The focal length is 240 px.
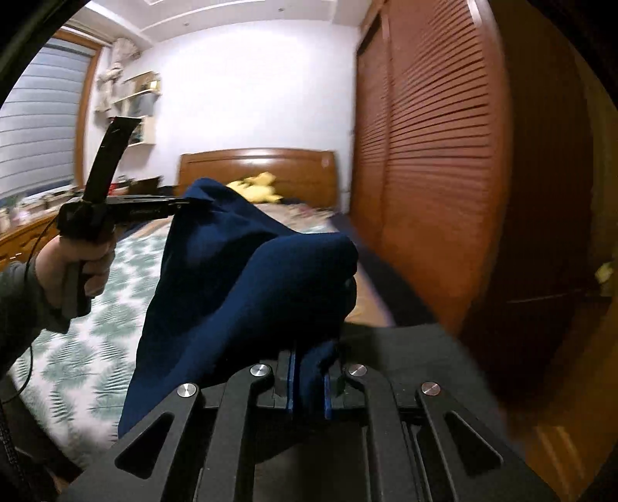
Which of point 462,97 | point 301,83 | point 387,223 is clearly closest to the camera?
point 462,97

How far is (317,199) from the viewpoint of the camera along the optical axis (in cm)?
195.2

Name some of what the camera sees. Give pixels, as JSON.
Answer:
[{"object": "hanging navy cloth", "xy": [240, 293]}, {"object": "dark grey garment", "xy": [406, 355]}]

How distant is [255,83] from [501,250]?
211.8 centimetres

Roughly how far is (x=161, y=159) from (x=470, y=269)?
7.428 ft

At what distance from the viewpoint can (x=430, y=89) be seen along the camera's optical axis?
482 mm

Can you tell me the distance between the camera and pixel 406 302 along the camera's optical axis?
0.61 m

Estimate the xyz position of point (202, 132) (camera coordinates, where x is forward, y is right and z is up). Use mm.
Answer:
(1667, -902, 1119)

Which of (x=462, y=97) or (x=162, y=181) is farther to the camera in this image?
(x=162, y=181)

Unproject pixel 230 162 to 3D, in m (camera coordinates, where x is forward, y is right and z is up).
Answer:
(1.760, -0.636, 0.829)

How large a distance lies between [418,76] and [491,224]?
540 mm

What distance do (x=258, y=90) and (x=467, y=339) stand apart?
2.17 meters

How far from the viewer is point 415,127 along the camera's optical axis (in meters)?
0.60

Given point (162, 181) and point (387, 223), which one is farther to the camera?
point (162, 181)

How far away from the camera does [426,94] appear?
0.50 meters

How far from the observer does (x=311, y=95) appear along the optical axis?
5.528 feet

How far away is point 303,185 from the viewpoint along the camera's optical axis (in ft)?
6.24

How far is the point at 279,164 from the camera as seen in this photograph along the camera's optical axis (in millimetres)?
1828
